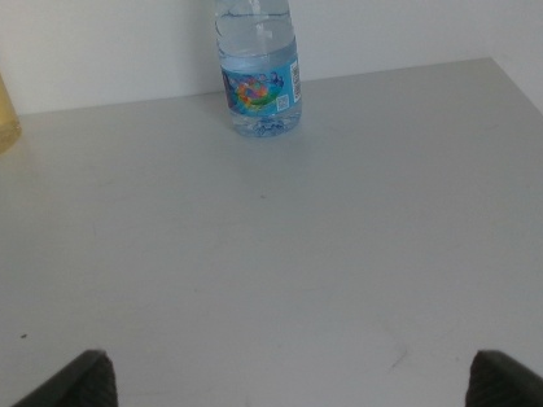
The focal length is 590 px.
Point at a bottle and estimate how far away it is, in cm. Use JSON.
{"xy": [253, 21], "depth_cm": 46.5}
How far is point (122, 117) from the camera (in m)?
0.592
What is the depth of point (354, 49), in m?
0.594
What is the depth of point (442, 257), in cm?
35.8
